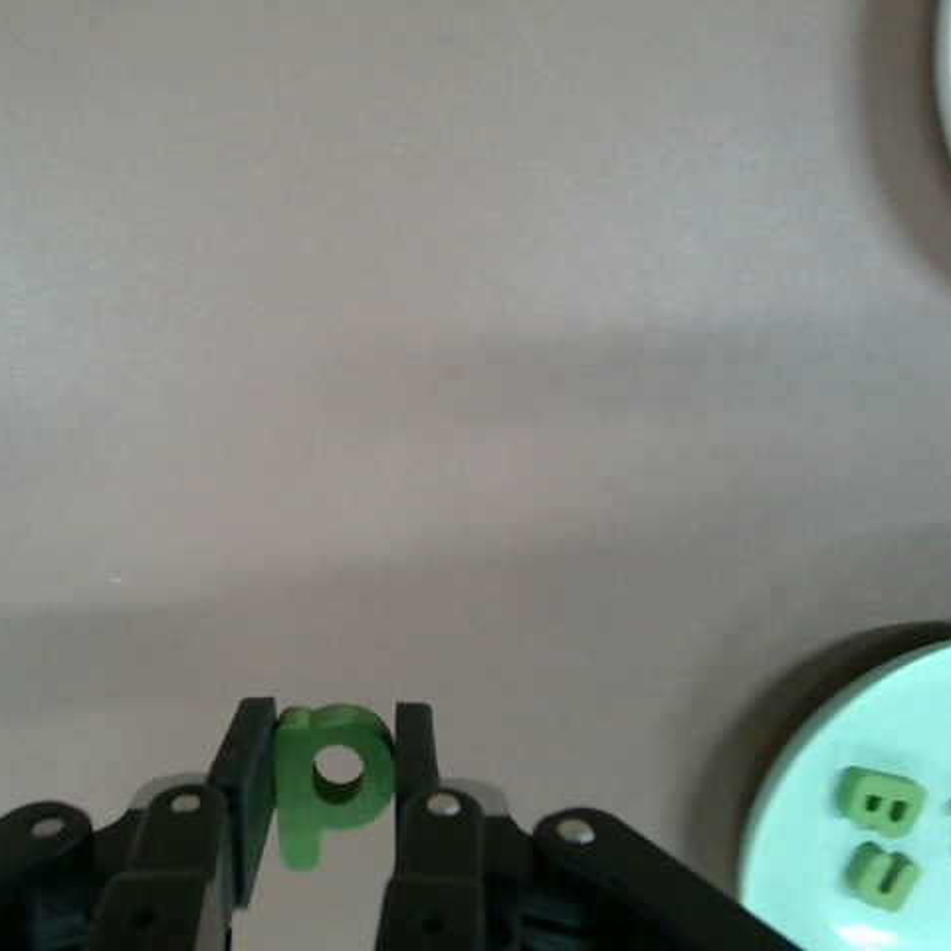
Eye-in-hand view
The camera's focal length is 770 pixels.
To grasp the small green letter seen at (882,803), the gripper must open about 3.3 centimeters.
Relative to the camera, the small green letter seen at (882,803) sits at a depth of 30.7 centimeters.
